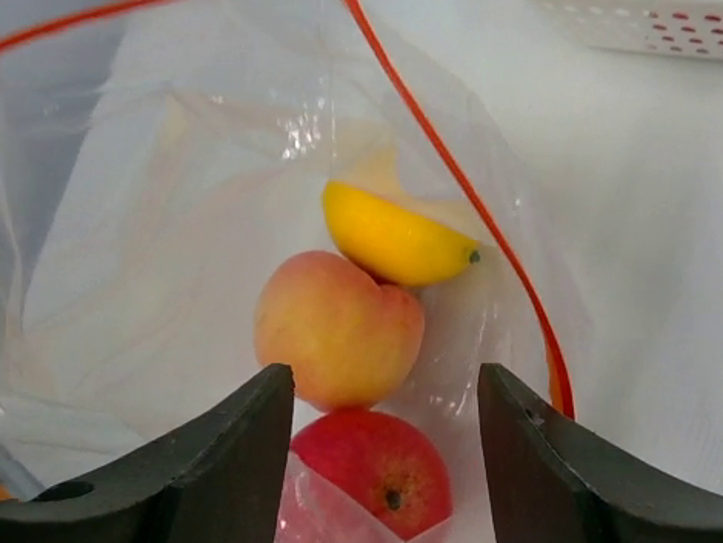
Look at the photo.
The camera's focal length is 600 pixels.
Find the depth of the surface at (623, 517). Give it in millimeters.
58
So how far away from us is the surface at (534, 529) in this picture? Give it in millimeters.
89
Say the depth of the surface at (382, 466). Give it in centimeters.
24.7
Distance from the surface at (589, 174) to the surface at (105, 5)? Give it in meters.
0.539
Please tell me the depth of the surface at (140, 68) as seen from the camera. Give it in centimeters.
54.8
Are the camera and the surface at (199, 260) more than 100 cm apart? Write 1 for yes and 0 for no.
0
